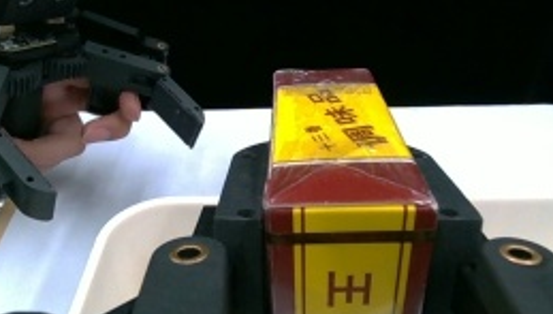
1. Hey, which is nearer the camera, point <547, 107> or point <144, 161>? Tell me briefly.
Point <144, 161> is closer.
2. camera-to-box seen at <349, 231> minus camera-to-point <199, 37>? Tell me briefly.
Something like -847mm.
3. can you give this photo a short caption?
a red and yellow box with chinese writing sits between the black jaws of a gripper.
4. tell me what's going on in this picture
a shiny red and yellow box with chinese characters is between the black jaws of a gripper, with a pale tray behind and below it. on the left, a hand is next to another black gripper-like device. there's a white table behind, and the background is black.
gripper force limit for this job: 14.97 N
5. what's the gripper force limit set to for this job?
the gripper force limit is 14.97 N.
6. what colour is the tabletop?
the tabletop is white.
